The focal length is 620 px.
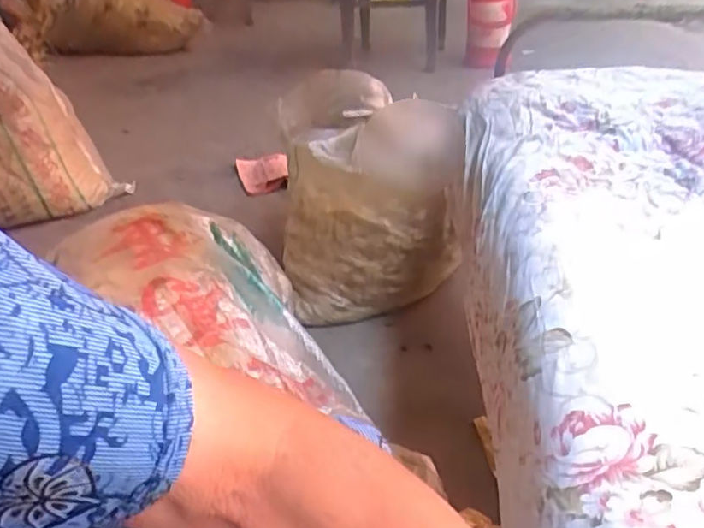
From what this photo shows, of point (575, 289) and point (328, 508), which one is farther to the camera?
point (575, 289)

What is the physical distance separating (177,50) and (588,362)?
6.434 ft

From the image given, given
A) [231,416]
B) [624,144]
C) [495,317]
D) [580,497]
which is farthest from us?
[624,144]

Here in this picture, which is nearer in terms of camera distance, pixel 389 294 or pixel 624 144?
pixel 624 144

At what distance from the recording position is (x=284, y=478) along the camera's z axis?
0.234 m

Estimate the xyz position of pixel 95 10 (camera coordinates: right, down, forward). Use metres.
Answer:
(-0.900, -0.888, 2.216)

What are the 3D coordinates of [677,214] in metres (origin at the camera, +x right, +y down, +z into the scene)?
(0.360, -0.055, 0.679)

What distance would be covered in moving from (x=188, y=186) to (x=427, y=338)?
77.8 centimetres

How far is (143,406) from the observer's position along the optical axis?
7.96 inches

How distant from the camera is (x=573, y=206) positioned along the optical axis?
0.690 m

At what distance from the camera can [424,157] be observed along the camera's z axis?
120.8 centimetres

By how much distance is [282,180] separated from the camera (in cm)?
145.7

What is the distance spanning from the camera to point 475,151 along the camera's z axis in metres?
0.963

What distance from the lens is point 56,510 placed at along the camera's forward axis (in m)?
0.200

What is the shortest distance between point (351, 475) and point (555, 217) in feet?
1.657

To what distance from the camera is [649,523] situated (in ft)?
1.175

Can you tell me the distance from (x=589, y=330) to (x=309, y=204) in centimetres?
59.7

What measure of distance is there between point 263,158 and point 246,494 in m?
1.366

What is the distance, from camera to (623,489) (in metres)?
0.380

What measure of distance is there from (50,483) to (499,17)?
8.430ft

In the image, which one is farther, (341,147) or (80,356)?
(341,147)

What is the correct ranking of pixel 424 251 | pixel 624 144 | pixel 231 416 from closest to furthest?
pixel 231 416
pixel 624 144
pixel 424 251

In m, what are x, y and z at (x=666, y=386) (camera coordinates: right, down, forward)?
(0.225, 0.087, 0.435)
